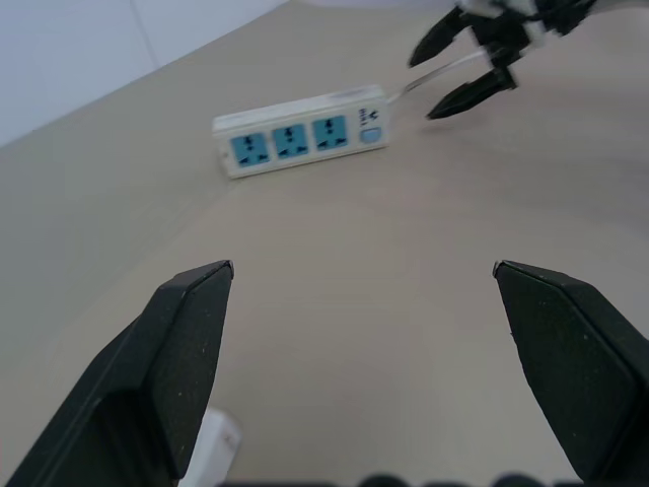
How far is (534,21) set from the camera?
33.3cm

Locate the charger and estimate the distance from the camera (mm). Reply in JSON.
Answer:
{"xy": [218, 440], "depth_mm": 203}

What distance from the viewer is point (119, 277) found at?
344 mm

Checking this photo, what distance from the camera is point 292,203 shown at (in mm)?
382

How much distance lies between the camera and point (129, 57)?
0.665m

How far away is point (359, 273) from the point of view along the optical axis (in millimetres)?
306

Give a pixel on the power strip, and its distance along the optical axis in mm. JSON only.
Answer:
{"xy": [301, 143], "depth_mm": 402}

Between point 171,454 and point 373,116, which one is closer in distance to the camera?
point 171,454

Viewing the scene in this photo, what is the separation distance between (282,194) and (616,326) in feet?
1.138

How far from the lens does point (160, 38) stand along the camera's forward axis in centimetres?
69.6

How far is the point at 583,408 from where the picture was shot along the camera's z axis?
0.226ft

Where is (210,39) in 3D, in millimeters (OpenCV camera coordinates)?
(-223, -400, 771)

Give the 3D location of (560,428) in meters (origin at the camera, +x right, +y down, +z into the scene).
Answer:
(0.046, 0.036, 0.077)

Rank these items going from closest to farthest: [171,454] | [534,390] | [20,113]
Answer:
1. [171,454]
2. [534,390]
3. [20,113]

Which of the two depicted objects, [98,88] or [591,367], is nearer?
[591,367]

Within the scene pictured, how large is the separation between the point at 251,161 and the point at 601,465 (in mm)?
382

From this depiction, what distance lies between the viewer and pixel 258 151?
40.2 cm

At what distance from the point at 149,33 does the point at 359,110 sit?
0.499m

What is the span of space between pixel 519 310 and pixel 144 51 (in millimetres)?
772
